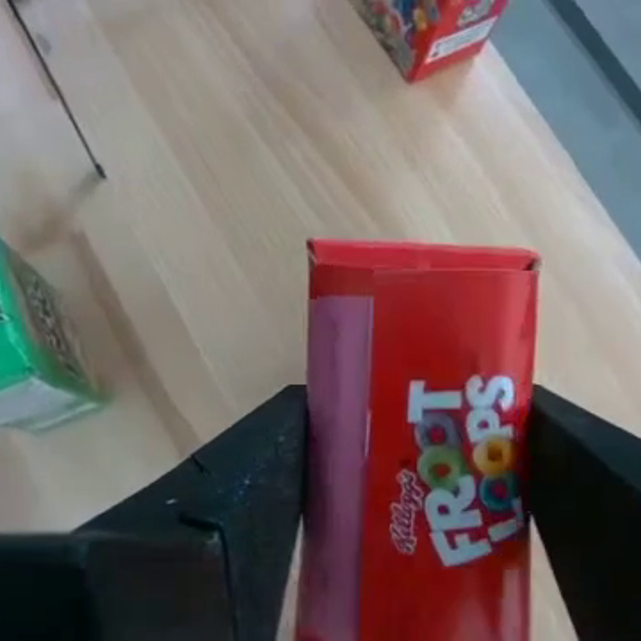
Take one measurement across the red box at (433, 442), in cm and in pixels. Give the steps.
Real span ≈ 3.5 cm
Edge pixels: (309, 440), (524, 444)
Apparent span = sqrt((524 - 309)^2 + (444 - 440)^2) = 215 px
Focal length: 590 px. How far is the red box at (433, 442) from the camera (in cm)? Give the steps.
Depth = focal length * real span / apparent span = 590 * 3.5 / 215 = 9.6 cm
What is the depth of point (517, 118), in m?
0.287
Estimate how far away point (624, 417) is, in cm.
25.3
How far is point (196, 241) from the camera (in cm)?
23.9
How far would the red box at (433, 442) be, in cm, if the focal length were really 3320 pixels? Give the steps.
Depth = focal length * real span / apparent span = 3320 * 3.5 / 215 = 54.0 cm
